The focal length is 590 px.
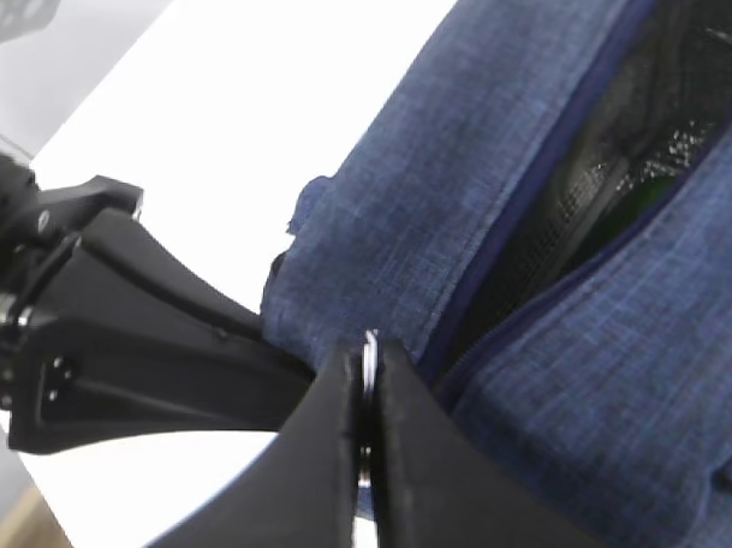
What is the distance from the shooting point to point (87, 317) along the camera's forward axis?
0.167m

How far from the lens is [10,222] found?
0.610 ft

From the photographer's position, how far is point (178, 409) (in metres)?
0.175

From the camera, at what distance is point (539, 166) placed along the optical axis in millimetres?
171

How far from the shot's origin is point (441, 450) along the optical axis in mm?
79

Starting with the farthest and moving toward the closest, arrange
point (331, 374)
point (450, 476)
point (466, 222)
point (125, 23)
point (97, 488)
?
point (125, 23) → point (97, 488) → point (466, 222) → point (331, 374) → point (450, 476)

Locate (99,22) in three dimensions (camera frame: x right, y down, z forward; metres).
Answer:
(-0.387, -0.366, 0.856)

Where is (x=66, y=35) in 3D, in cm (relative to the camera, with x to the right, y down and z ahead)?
(-43.1, -34.4, 85.1)

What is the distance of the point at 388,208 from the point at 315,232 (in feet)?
0.076

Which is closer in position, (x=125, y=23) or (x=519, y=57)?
(x=519, y=57)

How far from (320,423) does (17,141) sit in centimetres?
99.8

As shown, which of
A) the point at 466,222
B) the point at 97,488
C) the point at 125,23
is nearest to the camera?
the point at 466,222

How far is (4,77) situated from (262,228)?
633 millimetres

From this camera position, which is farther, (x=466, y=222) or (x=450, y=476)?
(x=466, y=222)

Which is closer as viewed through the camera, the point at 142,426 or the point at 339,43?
the point at 142,426

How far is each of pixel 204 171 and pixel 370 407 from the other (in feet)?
1.549

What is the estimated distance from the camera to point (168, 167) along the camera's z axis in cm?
57.1

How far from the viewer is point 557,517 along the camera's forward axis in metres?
0.065

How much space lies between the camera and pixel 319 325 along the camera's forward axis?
170mm

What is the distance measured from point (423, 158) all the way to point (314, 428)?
0.111m

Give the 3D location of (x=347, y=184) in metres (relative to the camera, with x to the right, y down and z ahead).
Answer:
(-0.006, -0.028, 0.181)

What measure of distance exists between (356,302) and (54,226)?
111 mm

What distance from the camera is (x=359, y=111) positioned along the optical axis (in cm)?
47.4
